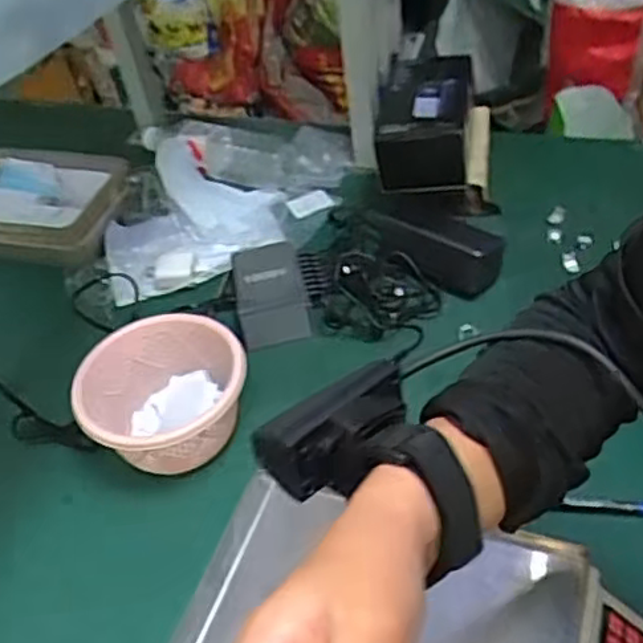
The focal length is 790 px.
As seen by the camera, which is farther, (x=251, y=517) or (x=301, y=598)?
(x=251, y=517)

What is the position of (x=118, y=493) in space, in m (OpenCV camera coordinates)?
(-0.184, 0.156, 0.718)

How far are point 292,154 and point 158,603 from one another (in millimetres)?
597

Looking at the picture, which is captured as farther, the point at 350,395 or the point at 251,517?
the point at 251,517

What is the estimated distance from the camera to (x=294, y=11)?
241.5 cm

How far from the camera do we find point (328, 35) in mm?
2196

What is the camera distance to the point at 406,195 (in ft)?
2.979

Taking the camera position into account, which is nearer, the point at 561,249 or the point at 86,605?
the point at 86,605

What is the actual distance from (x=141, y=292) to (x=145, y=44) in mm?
1815

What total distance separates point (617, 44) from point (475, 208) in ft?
3.019

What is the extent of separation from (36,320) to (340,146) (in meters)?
0.453

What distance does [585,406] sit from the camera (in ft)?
1.176

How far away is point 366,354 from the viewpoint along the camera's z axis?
799 mm

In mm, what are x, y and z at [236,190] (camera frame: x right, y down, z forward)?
(-109, -168, 1010)

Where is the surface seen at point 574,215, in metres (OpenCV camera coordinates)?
(0.293, -0.123, 0.915)

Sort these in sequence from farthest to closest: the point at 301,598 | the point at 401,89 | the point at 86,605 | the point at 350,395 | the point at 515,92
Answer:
the point at 515,92
the point at 401,89
the point at 86,605
the point at 350,395
the point at 301,598

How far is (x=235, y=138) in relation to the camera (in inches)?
40.37

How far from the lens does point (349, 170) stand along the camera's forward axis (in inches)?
40.75

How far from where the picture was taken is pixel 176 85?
2.688 meters

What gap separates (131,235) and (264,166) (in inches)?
7.48

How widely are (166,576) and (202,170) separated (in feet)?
1.771

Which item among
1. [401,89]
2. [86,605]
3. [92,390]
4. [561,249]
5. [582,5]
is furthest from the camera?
[582,5]

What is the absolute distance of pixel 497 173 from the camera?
950mm
